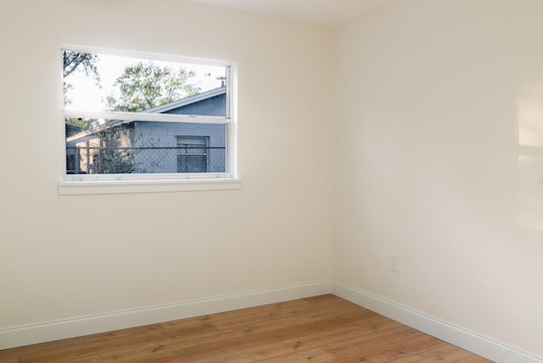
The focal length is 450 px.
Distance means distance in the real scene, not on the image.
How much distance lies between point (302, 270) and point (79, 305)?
6.03 feet

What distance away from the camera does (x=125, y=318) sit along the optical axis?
3.20 metres

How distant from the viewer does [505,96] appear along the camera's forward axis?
2.70 metres

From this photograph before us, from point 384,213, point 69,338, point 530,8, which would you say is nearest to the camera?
point 530,8

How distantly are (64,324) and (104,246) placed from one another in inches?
22.6

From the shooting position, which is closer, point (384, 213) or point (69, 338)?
point (69, 338)

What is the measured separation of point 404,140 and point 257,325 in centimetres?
174

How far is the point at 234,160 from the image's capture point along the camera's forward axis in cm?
365

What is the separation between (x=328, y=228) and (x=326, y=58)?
59.7 inches

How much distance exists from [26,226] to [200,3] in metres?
2.00

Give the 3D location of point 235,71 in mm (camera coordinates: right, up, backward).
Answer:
(-287, 882, -3605)

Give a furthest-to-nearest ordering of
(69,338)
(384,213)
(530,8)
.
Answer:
(384,213)
(69,338)
(530,8)

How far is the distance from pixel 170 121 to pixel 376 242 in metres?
1.88

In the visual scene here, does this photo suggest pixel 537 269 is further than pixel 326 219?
No

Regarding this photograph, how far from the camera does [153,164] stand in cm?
338

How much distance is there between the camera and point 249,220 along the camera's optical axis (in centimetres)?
370

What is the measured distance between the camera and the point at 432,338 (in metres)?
3.11

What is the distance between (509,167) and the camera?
8.81 feet

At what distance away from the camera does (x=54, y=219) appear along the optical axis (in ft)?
9.72

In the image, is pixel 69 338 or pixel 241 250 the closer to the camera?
pixel 69 338

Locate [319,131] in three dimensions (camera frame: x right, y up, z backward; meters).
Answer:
(0.42, 0.44, -4.01)

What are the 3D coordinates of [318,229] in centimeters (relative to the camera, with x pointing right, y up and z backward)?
(42, -43, -406)

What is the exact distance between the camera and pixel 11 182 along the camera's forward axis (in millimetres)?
2832
